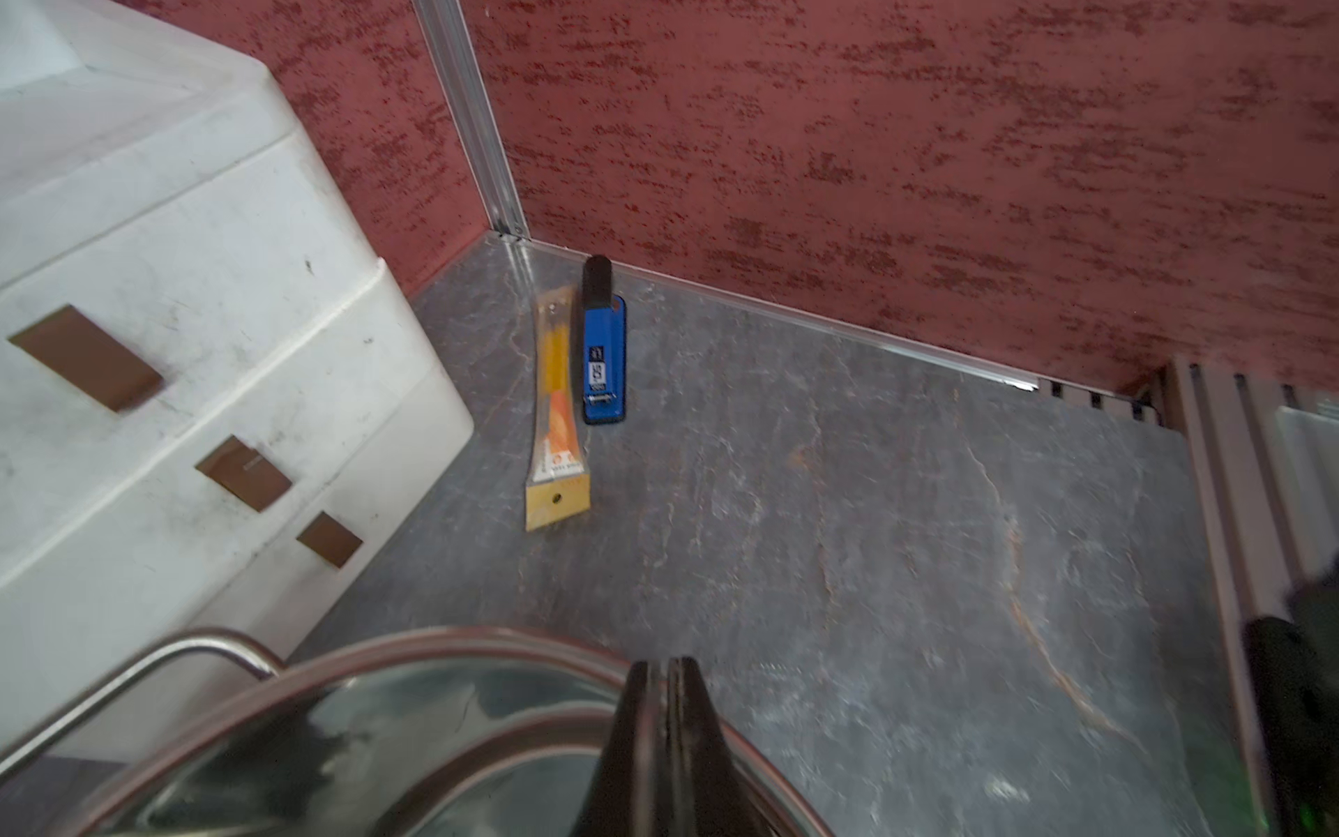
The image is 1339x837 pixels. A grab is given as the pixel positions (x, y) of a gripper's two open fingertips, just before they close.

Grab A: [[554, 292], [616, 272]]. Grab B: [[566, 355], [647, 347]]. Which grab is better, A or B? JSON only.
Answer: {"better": "B", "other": "slips"}

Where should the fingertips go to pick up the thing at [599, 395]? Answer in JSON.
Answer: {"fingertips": [[577, 343], [634, 340]]}

